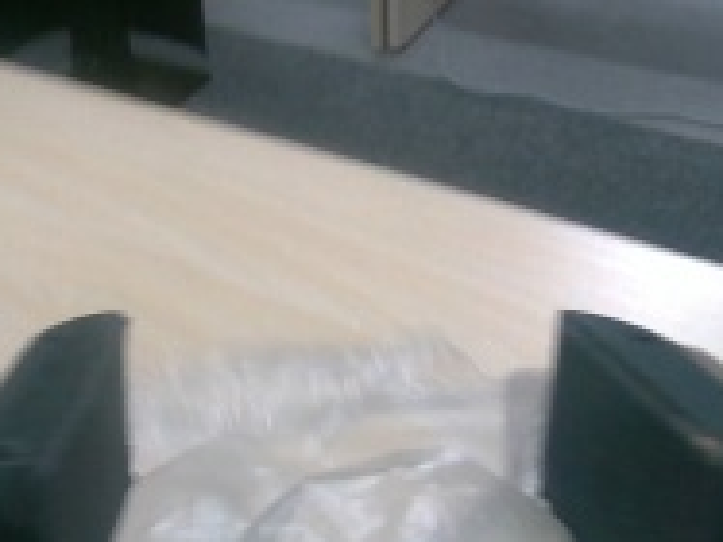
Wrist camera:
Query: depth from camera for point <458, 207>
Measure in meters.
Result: roughly 0.482 m
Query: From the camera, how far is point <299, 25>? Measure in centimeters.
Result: roughly 192.7 cm
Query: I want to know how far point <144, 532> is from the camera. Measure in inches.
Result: roughly 12.8 in
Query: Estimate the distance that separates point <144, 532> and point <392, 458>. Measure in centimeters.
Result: roughly 10.6 cm
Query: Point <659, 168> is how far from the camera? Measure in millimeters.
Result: roughly 1526 mm
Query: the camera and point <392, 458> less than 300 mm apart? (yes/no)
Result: no
